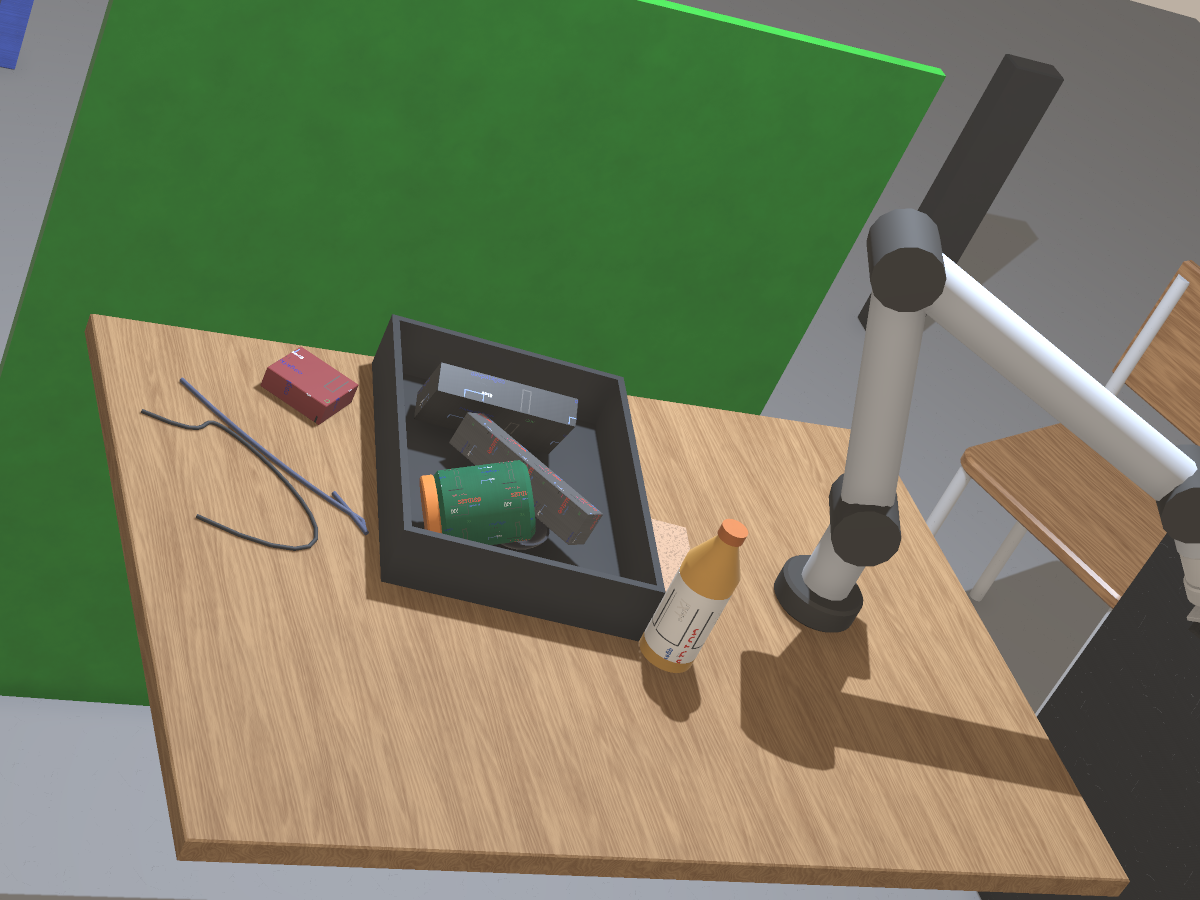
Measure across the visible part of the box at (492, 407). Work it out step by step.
Physical span ≈ 18.4 cm
Opposite edges: (420, 389), (573, 428)
Span in the image = √((573 - 420)² + (428 - 389)²) = 158 px
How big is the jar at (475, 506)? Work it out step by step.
Physical span ≈ 11.8 cm
Opposite edges: (423, 513), (532, 499)
Span in the image = √((532 - 423)² + (513 - 499)²) = 110 px
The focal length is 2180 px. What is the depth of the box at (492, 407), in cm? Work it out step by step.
Depth = focal length · physical span / span in the image = 2180 · 18.4 / 158 = 253.9 cm
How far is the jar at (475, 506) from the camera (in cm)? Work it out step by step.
Depth = focal length · physical span / span in the image = 2180 · 11.8 / 110 = 233.9 cm
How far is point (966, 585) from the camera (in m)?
4.483
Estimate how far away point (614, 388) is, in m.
2.672
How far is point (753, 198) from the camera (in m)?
2.989
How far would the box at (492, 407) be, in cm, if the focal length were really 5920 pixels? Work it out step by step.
Depth = focal length · physical span / span in the image = 5920 · 18.4 / 158 = 689.4 cm
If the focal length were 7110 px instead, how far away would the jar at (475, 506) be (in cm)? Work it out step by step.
Depth = focal length · physical span / span in the image = 7110 · 11.8 / 110 = 762.7 cm
